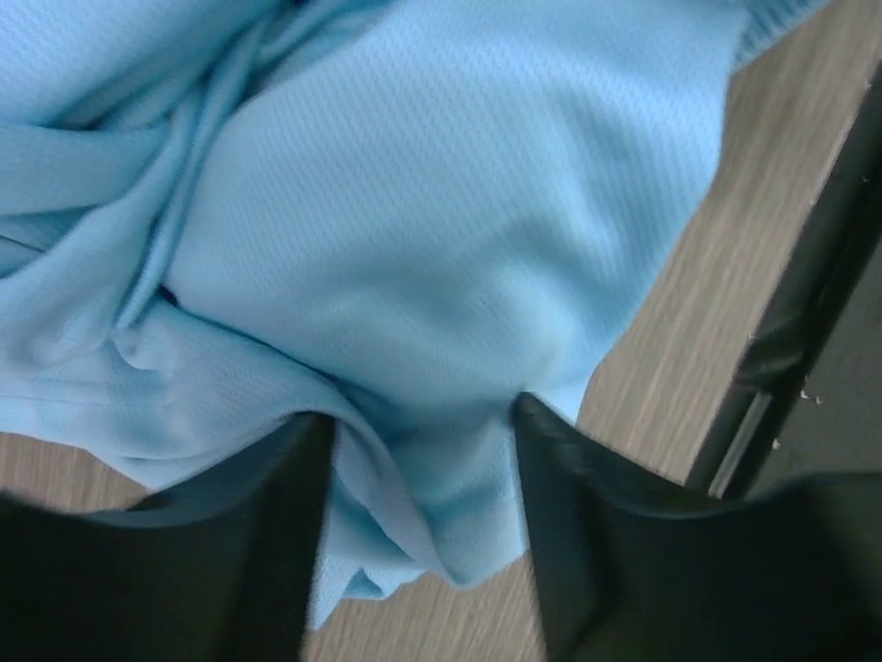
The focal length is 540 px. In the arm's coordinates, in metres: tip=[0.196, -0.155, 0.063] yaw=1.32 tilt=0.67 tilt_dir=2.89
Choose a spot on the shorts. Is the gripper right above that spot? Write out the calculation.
Shorts: pixel (414, 207)
Going straight down, the gripper lands at: (430, 400)
Error right in the picture ≈ -0.002 m
Error up in the picture ≈ 0.051 m
Picture right, in the arm's axes = (cos(yaw), sin(yaw)) = (cos(1.32), sin(1.32)) = (0.248, 0.969)
Picture up, in the arm's axes = (-sin(yaw), cos(yaw)) = (-0.969, 0.248)
Move = error right × picture right + error up × picture up = -0.002 × (0.248, 0.969) + 0.051 × (-0.969, 0.248) = (-0.050, 0.011) m
Goal = tip + move = (0.196, -0.155) + (-0.050, 0.011) = (0.146, -0.144) m
Length of the move = √((-0.050)² + 0.011²) = 0.051 m
Lined up (within 0.02 m)? 0.051 ≥ 0.02, so no
